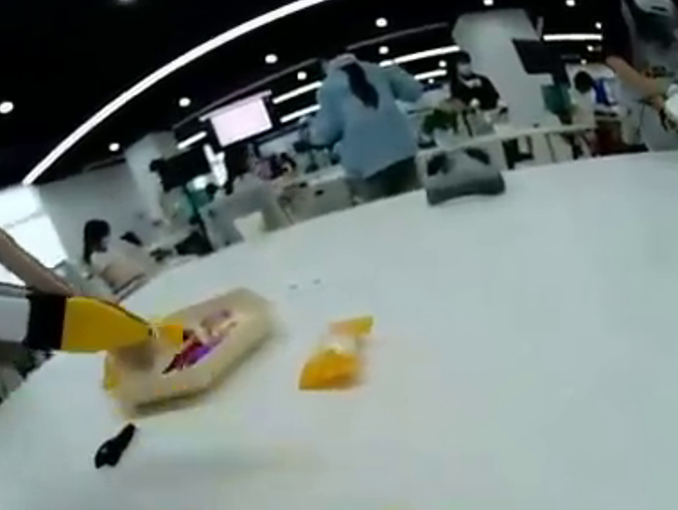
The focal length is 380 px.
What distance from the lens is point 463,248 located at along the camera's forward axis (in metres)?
0.46

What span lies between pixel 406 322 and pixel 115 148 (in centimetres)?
587.5

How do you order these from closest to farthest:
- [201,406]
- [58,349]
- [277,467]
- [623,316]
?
[58,349], [277,467], [623,316], [201,406]

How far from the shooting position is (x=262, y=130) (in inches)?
114.79

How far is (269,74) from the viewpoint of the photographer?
196.86 inches

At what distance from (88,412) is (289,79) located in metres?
5.79

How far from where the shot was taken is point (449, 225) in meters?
0.58

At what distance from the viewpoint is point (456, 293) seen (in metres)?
0.34

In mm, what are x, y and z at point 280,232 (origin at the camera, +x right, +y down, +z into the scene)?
(-162, -65, 1061)

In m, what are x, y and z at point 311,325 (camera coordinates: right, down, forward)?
(-0.028, 0.072, 0.379)

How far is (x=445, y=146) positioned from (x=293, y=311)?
2.71 meters

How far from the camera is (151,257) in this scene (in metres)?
2.94

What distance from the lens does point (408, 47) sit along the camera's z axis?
17.619 ft

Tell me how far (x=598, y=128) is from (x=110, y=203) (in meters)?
6.37

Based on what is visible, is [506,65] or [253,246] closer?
[253,246]

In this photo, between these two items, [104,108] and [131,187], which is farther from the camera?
[131,187]

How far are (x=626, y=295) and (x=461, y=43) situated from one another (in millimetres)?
5946

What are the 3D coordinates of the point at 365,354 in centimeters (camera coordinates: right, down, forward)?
(2.1, 7.8, 29.1)

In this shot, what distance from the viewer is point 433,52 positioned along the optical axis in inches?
211.03

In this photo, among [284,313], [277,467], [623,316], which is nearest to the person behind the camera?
[277,467]

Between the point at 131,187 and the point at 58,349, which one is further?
the point at 131,187

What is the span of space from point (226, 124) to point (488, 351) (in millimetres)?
2974

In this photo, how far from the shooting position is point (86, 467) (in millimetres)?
237
